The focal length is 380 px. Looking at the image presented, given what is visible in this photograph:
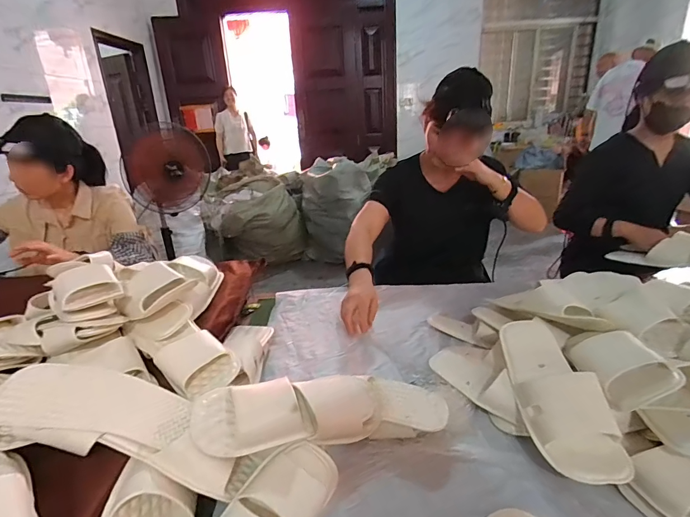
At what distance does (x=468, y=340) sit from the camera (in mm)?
887

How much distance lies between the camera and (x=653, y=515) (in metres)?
0.49

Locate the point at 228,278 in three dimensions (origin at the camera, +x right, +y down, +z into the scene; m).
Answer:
(-0.317, 0.054, 1.048)

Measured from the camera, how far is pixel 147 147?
94.58 inches

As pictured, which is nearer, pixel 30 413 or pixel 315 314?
pixel 30 413

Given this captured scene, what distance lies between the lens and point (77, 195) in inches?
48.59

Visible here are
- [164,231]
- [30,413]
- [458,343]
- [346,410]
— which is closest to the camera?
[30,413]

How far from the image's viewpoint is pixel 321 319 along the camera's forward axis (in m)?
1.00

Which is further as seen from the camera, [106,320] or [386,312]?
[386,312]

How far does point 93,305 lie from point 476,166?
0.98m

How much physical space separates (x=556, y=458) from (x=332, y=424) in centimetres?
31.4

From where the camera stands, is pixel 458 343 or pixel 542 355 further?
pixel 458 343

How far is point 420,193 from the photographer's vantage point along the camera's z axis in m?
1.36

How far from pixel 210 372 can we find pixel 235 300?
0.31m

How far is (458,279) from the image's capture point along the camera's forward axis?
60.28 inches

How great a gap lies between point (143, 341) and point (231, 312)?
226 millimetres

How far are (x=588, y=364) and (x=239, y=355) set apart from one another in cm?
61.8

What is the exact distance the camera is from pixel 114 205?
1306mm

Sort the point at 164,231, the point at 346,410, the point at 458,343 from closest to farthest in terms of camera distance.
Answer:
the point at 346,410, the point at 458,343, the point at 164,231

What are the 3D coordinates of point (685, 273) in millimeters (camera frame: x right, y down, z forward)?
(1098, 48, 1240)

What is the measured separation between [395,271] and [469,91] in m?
0.85

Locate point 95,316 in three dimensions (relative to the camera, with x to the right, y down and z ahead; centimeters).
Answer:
(-42.4, 9.8, 65.3)

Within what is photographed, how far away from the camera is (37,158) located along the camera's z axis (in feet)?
3.57
